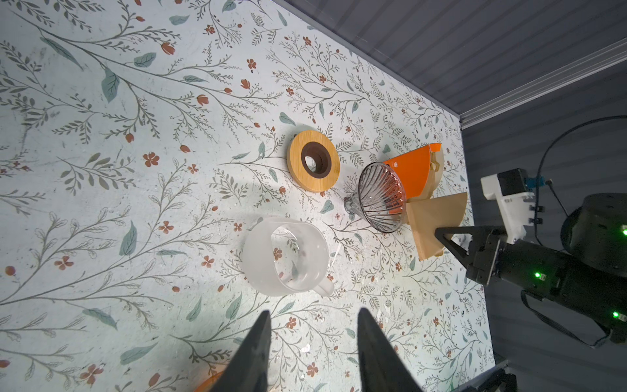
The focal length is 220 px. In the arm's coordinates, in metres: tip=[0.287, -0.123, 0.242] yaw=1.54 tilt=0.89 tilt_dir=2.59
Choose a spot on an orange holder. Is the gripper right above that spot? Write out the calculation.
Orange holder: pixel (412, 173)
Spot straight below the gripper: (217, 283)
Offset right in the image ~ 0.319 m
Offset up in the image ~ 0.176 m
Image right, in the arm's axes = (cos(yaw), sin(yaw)) = (cos(1.54), sin(1.54)) = (0.031, 1.000)
Image up, in the arm's axes = (-sin(yaw), cos(yaw)) = (-1.000, 0.031)
Move = offset right * image right + offset up * image up = 0.319 * (0.031, 1.000) + 0.176 * (-1.000, 0.031) = (-0.166, 0.324) m
Goal = tip + move = (0.287, -0.123) + (-0.166, 0.324) = (0.121, 0.201) m
Distance to move = sqrt((-0.166)**2 + 0.324**2) = 0.364 m
Lined up (within 0.02 m)? 0.364 >= 0.02, so no
